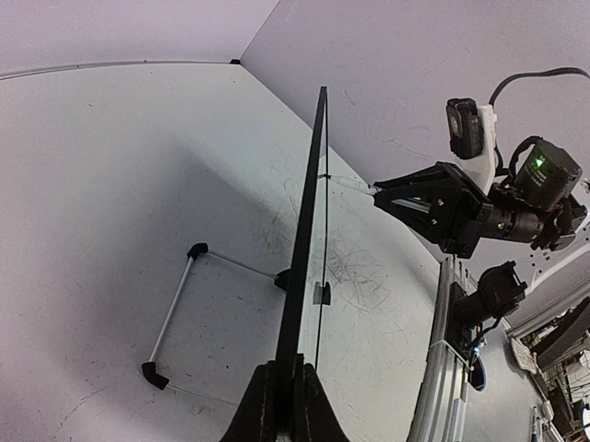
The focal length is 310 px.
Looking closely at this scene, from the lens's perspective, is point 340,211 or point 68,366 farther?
point 340,211

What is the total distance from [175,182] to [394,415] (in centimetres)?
40.1

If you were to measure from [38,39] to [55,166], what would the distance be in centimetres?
24.6

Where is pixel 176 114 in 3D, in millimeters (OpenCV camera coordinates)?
(-174, -159, 458)

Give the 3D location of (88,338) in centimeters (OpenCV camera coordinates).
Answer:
(-15.8, 9.9, 20.3)

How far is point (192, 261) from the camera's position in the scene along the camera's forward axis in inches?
12.32

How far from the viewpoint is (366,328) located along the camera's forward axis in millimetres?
402

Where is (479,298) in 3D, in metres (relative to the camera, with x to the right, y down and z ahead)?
(0.363, 0.157, 0.501)

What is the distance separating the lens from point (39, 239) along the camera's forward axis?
0.725 ft

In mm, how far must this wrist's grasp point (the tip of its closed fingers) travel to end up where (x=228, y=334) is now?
208

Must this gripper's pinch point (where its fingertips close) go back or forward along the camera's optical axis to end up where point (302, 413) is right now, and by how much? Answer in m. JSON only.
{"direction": "back", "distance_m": 0.029}

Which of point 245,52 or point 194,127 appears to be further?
point 245,52

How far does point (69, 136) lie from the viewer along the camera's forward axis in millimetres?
308

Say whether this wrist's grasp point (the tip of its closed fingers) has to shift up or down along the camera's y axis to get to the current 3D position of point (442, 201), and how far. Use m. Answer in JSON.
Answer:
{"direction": "up", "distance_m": 0.065}

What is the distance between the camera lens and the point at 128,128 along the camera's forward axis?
37.7 centimetres

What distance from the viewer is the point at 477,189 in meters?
0.26

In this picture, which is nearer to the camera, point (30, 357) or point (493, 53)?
point (30, 357)

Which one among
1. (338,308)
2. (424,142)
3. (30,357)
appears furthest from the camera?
(424,142)

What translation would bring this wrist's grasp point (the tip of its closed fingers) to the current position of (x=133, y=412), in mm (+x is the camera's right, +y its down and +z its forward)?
(-118, 99, 94)

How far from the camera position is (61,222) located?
24.5cm

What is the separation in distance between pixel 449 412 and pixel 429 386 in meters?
0.06

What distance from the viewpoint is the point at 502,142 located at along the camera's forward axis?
1.856 ft

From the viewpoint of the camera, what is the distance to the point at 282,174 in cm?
52.0

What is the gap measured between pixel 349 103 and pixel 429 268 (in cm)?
42.4

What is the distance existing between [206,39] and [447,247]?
65.6 centimetres

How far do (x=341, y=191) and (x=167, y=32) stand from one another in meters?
0.48

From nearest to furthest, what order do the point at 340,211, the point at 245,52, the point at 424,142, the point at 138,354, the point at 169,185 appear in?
the point at 138,354
the point at 169,185
the point at 340,211
the point at 424,142
the point at 245,52
